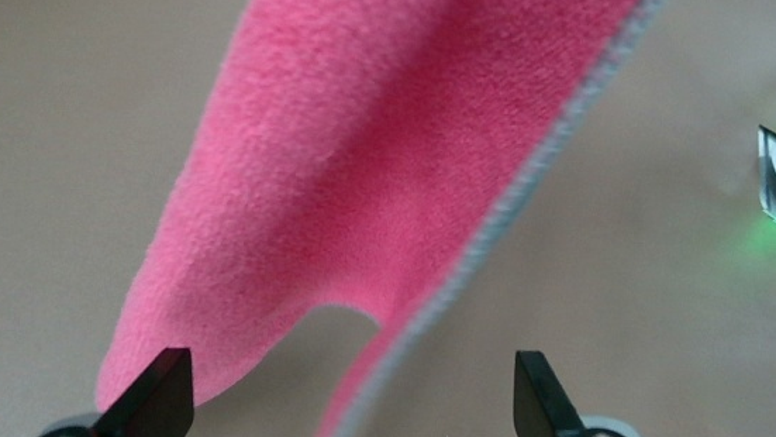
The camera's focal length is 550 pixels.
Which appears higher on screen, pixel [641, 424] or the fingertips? The fingertips
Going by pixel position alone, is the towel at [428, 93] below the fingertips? No
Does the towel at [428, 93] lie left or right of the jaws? Right
